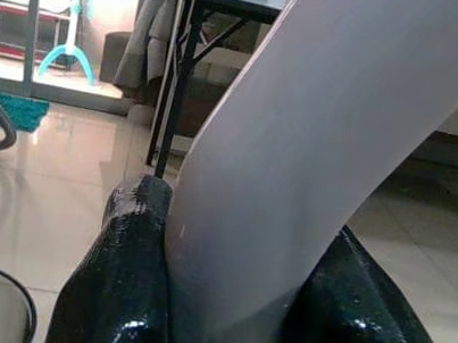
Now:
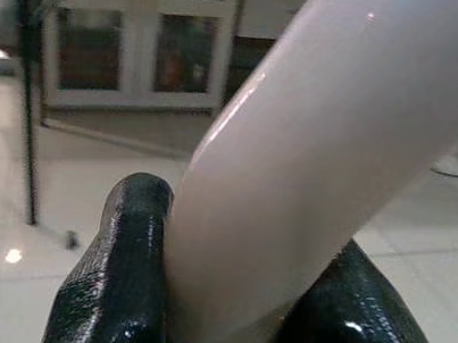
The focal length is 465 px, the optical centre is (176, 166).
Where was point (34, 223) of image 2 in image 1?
hidden
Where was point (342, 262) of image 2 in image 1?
on the gripper
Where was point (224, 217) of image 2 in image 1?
moved
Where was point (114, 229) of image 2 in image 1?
on the gripper
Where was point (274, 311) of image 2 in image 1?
on the gripper
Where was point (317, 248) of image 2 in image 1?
on the gripper
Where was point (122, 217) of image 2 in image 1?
on the gripper
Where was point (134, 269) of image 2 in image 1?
on the gripper
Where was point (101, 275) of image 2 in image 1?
on the gripper
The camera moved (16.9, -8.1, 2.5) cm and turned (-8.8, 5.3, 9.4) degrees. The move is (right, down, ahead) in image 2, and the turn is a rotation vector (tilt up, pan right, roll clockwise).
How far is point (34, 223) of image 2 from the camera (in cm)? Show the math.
In image 1: hidden, so can't triangulate
Depth by eye ~ 112.8 cm
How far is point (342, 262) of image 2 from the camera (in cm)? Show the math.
In image 1: it moves with the camera, so can't triangulate
Depth by eye ~ 6.1 cm
